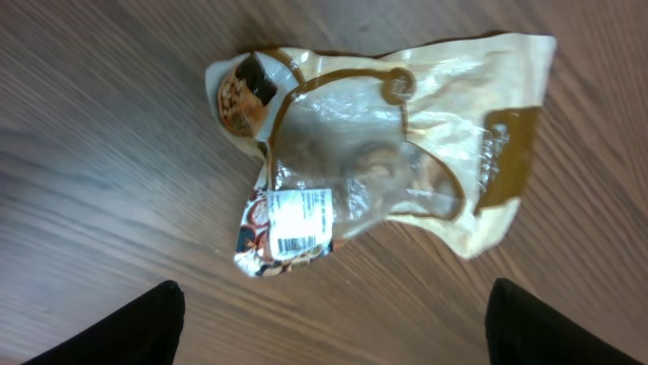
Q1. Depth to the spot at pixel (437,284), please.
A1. The depth is 30 centimetres.

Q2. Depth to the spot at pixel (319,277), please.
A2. The depth is 27 centimetres.

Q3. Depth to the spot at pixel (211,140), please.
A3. The depth is 20 centimetres.

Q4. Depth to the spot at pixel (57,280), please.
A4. The depth is 23 centimetres.

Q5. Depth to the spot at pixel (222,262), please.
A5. The depth is 24 centimetres.

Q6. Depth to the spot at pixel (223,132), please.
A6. The depth is 20 centimetres.

